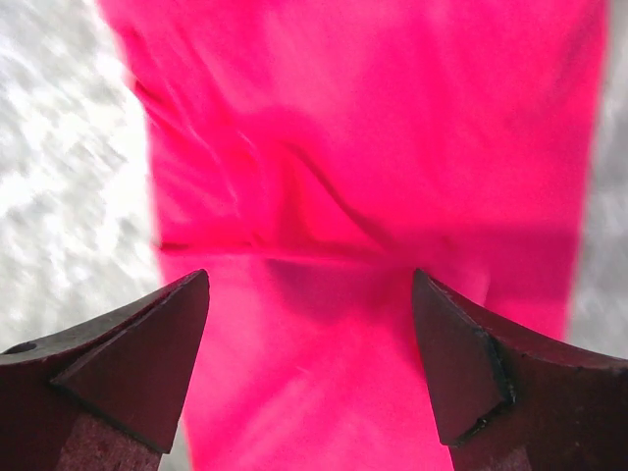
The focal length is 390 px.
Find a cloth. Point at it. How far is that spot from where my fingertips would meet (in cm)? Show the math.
Where the fingertips would meet: pixel (308, 281), depth ≈ 14.9 cm
Cloth: pixel (343, 144), depth ≈ 19.9 cm
Ahead = object depth - fingertip depth = 19.9 - 14.9 = 5.0 cm
Right of the fingertips ≈ 1.7 cm
Down from the fingertips ≈ -6.4 cm
Total distance = √(ahead² + right² + down²) = √(5.0² + 1.7² + (-6.4)²) = 8.3 cm
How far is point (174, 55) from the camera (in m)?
0.214
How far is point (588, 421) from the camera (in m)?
0.054
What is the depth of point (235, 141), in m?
0.213
